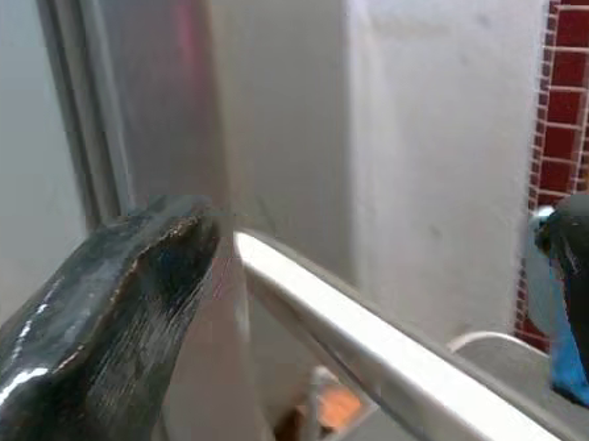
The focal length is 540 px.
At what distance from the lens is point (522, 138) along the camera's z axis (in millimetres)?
759

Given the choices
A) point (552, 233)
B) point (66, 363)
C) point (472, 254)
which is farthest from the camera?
point (472, 254)

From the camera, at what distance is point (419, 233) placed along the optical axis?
941mm

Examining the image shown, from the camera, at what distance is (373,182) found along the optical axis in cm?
96.0

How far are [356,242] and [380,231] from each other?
0.208 ft

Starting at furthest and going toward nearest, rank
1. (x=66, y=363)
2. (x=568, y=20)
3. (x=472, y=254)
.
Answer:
(x=472, y=254)
(x=568, y=20)
(x=66, y=363)

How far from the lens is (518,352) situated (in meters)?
0.739

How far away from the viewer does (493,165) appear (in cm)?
80.8

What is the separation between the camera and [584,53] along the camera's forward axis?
64.7 centimetres

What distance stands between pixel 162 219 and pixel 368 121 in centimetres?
86.4

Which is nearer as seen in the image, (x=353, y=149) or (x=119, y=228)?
(x=119, y=228)

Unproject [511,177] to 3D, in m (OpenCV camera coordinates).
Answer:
(0.333, -0.067, 0.796)

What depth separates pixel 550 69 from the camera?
68.5 centimetres

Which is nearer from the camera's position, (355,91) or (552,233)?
(552,233)

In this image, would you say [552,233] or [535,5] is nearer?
[552,233]

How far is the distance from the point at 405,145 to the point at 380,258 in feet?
0.774

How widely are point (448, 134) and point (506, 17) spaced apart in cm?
20.1

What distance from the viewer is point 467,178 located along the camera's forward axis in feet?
2.778

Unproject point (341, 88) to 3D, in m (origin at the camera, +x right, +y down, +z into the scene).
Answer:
(0.080, -0.223, 0.889)

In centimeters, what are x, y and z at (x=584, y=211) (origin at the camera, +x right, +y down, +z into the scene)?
(4.8, -0.1, 8.5)

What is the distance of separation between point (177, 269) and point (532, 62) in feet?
2.440

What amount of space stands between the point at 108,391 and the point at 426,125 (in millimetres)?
844

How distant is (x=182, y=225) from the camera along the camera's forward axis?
0.087 meters
